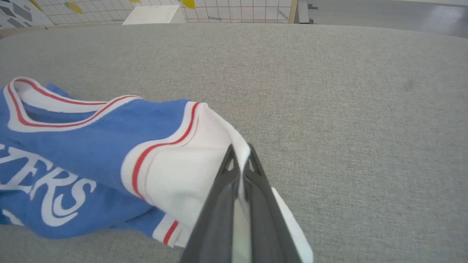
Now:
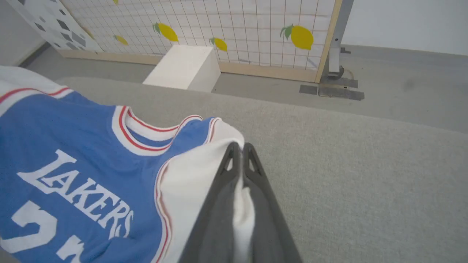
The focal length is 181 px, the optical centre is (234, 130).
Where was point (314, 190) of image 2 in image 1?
[304, 74]
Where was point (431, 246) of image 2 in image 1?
[416, 102]
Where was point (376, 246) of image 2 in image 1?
[368, 107]
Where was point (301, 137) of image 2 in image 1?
[285, 39]
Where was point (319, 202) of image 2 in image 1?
[310, 82]
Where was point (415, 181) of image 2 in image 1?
[393, 59]
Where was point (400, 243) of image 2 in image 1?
[389, 102]
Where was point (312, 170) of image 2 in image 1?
[300, 61]
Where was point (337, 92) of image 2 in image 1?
hidden
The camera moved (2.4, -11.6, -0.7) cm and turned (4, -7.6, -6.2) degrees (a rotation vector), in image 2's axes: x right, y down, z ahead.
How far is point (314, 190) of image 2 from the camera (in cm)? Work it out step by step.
Same point in image 1: (304, 74)
Lens distortion: small
With the camera's turn undone = (304, 74) rotated by (-4, 7.6, 6.2) degrees = (337, 94)
Parallax in y = 94 - 190 = -96 px
Pixels from centre = 94 - 130 = -36 px
Depth = (focal length · move down - pixels from centre · move ahead) / parallax = (181 · (-11.6) - (-36) · (-0.7)) / (-96) = (-2099.6 - 25.2) / (-96) = -2124.8 / (-96) = 22.1 cm
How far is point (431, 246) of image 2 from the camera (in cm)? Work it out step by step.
Same point in image 1: (416, 102)
Lens distortion: too large to triangulate
Depth ≈ 17.2 cm
